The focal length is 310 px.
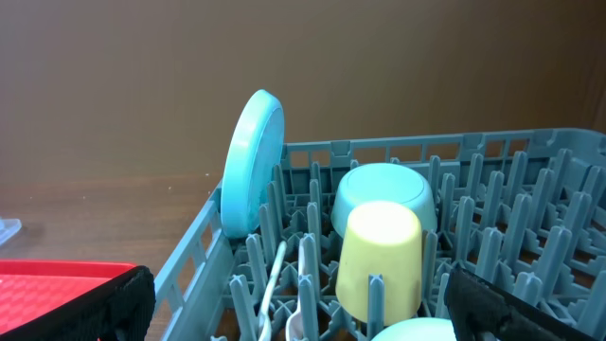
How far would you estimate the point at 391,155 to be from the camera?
46.9 cm

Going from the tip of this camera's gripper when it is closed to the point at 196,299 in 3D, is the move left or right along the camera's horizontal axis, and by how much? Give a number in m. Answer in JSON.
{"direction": "left", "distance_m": 0.091}

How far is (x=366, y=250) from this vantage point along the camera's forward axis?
23.2 centimetres

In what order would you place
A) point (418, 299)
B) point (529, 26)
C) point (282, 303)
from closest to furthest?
point (418, 299)
point (282, 303)
point (529, 26)

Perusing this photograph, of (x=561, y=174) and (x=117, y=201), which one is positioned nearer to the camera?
(x=561, y=174)

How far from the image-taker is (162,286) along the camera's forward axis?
225 millimetres

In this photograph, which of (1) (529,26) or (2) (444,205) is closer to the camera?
(2) (444,205)

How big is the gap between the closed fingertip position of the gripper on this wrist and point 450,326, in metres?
0.139

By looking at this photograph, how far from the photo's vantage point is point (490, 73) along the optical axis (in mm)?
540

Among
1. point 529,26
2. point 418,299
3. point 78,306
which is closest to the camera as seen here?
point 78,306

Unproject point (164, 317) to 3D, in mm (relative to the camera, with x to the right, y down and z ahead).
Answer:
(-143, 156, 321)

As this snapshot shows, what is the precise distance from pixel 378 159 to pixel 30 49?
0.673 m

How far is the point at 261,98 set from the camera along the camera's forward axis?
1.072 ft

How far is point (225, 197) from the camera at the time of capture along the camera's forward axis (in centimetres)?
30.3

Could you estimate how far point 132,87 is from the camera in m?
0.595

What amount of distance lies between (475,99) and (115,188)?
28.64 inches

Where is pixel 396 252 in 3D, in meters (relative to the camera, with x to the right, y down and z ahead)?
(0.070, 0.061, 0.225)

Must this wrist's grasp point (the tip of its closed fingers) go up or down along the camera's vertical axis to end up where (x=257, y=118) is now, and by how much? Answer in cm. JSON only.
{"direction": "up", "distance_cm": 8.6}

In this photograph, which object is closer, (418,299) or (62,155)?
(418,299)

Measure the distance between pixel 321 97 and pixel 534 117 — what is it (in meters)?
0.400

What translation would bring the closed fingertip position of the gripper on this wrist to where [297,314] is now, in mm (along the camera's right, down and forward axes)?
(-2, 90, 170)

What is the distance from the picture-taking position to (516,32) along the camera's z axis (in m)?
0.509

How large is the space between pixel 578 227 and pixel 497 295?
1.199 ft

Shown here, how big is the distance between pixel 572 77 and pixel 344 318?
0.587m

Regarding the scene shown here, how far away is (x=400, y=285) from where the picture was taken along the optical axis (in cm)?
23.5

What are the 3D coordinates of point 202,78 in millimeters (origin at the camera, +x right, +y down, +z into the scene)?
(-185, -173, 579)

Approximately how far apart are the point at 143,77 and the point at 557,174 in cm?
69.8
